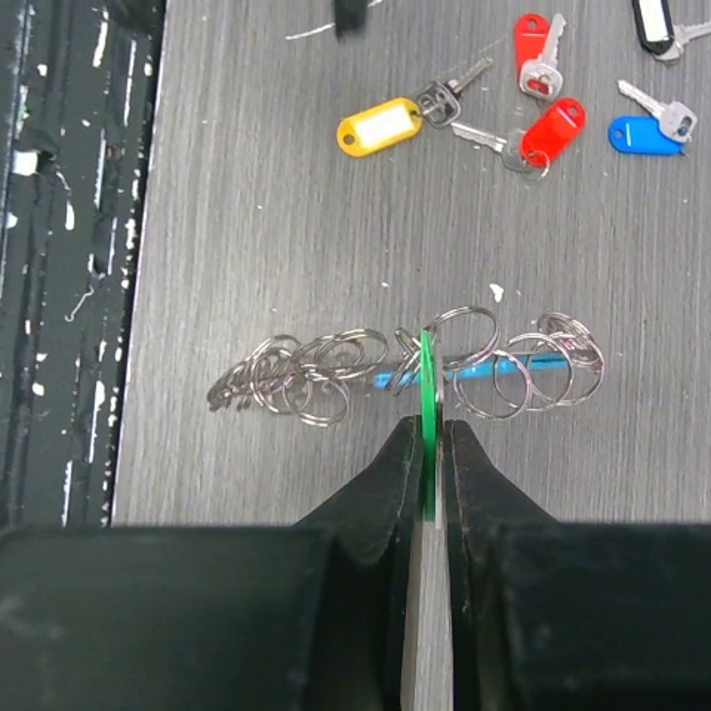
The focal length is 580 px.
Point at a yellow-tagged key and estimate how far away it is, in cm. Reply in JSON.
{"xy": [393, 122], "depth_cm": 31.8}
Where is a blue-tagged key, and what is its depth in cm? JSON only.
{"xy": [633, 134], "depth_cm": 34.2}
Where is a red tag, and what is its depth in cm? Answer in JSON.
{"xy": [560, 125], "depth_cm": 33.3}
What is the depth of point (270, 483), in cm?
30.7
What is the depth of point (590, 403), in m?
0.337
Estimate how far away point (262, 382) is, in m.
0.307
